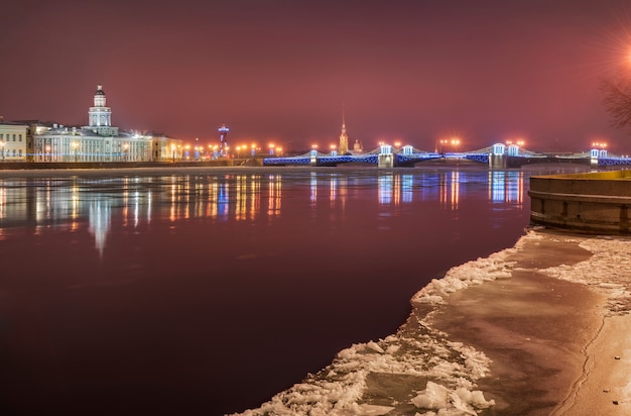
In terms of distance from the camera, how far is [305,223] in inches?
902

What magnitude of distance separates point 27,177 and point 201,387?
7301cm

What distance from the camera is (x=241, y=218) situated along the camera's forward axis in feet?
81.3

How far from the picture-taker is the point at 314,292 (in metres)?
11.1

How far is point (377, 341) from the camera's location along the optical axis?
26.5 ft

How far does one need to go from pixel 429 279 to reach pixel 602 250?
18.5 ft

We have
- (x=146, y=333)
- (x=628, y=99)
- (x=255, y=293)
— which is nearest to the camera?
(x=146, y=333)

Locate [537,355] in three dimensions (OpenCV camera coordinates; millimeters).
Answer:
(2531, 1682, 7285)

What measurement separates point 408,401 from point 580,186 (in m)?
16.2

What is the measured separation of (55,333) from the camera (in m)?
8.41

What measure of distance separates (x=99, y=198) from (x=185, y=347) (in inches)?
1171

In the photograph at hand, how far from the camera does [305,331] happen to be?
28.2ft

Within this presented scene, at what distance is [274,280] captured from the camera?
12.2 m

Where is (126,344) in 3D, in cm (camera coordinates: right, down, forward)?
(-235, 170, 795)

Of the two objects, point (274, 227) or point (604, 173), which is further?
point (604, 173)

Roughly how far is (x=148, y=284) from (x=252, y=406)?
19.7ft

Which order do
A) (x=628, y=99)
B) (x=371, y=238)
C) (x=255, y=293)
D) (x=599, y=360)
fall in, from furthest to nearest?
(x=628, y=99) → (x=371, y=238) → (x=255, y=293) → (x=599, y=360)

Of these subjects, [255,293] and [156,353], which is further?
[255,293]

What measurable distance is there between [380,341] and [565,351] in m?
2.17

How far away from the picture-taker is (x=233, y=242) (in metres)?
17.5

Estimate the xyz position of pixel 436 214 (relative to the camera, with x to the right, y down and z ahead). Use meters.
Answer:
(5.24, 0.28, 27.61)

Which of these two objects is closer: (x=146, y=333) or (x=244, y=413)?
(x=244, y=413)

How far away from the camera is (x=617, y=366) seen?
6895 mm
